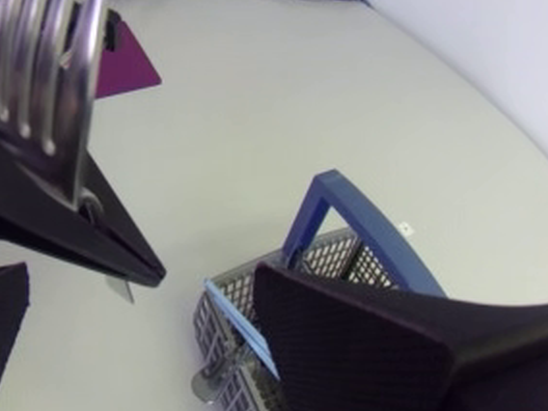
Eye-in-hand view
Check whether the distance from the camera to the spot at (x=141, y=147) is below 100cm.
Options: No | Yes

Yes

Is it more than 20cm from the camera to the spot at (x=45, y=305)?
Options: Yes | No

Yes

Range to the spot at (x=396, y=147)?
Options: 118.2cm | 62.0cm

62.0cm

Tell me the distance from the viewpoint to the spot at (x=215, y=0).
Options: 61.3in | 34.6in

34.6in

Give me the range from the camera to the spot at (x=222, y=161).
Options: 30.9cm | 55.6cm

55.6cm

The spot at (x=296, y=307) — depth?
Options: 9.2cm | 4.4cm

9.2cm

